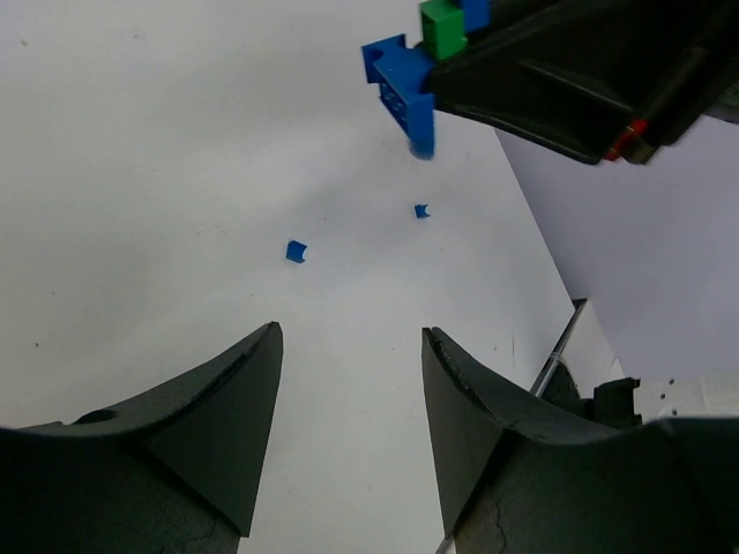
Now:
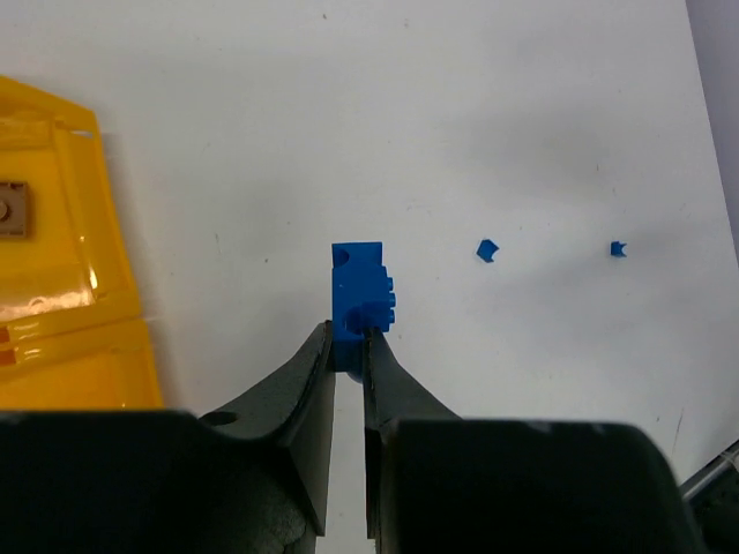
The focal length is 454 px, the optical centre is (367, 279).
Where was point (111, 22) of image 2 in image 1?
out of view
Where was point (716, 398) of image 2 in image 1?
[534, 312]
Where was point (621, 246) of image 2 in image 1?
[424, 207]
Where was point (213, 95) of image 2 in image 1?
out of view
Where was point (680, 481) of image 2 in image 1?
[529, 390]
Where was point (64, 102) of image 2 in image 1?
out of view
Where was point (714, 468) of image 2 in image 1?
[548, 368]
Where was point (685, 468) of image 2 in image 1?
[525, 379]
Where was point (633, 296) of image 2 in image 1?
[445, 249]
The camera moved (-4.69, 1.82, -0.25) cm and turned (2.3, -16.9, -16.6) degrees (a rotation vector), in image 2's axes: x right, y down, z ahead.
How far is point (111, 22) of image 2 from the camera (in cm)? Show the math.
In image 1: out of view, so can't triangulate
Depth ≈ 29.0 cm
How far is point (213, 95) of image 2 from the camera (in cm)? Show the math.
In image 1: out of view, so can't triangulate
Depth ≈ 31.8 cm
